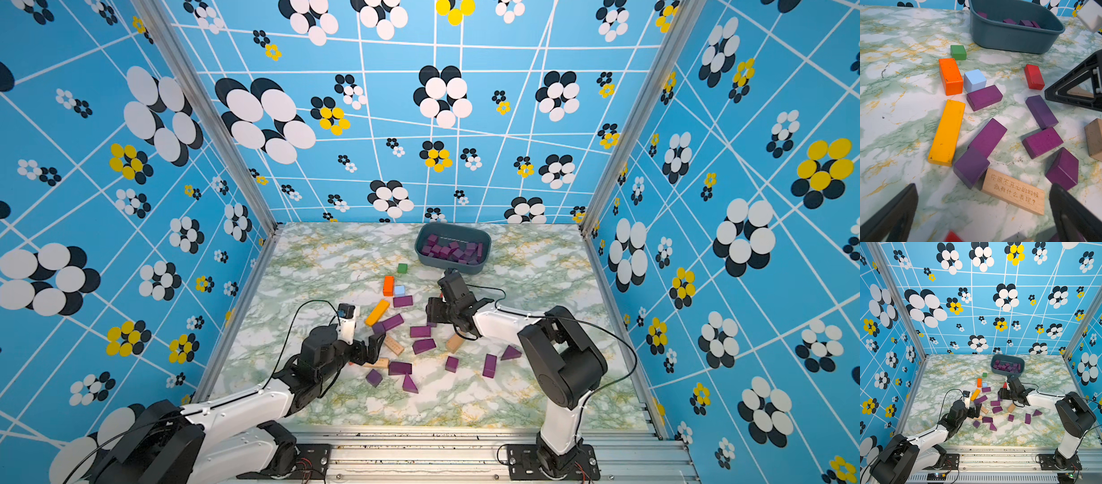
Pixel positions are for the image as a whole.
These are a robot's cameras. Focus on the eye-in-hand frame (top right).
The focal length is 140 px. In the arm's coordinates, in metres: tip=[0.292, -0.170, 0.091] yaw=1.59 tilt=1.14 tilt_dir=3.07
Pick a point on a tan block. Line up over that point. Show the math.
Tan block: at (1013, 191)
Where the gripper would land: (967, 204)
Gap right in the picture ≈ 0.052 m
Gap up in the picture ≈ 0.012 m
Picture right, in the arm's axes = (cos(yaw), sin(yaw)) = (cos(1.59), sin(1.59)) = (-0.019, 1.000)
Picture up, in the arm's axes = (-sin(yaw), cos(yaw)) = (-1.000, -0.019)
Move = gap right · picture right + gap up · picture up = 0.052 · (-0.019, 1.000) + 0.012 · (-1.000, -0.019) = (-0.013, 0.052) m
Goal = tip + move = (0.292, -0.170) + (-0.013, 0.052) = (0.279, -0.118) m
Length of the move = √((-0.013)² + 0.052²) = 0.054 m
Already lined up (within 0.02 m)? 0.054 ≥ 0.02, so no
